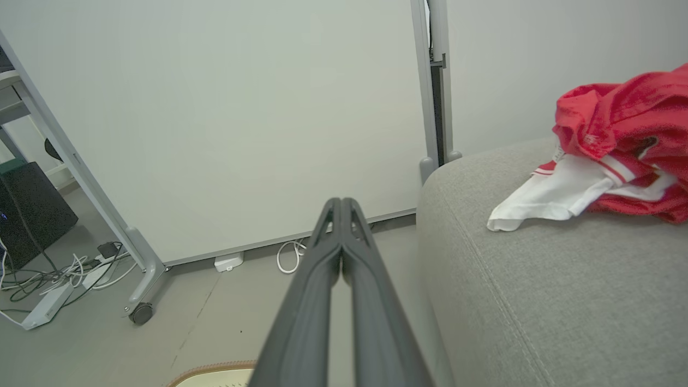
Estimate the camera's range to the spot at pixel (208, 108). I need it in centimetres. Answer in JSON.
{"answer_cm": 68.2}
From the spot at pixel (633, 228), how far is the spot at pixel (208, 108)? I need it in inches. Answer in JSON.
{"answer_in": 31.7}
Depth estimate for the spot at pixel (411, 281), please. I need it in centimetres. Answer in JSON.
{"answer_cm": 71.3}
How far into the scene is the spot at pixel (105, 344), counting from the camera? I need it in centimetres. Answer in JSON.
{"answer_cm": 76.4}
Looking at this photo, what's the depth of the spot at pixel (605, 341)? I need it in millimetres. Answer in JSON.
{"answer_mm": 182}
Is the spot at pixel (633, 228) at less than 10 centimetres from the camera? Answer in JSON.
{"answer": false}
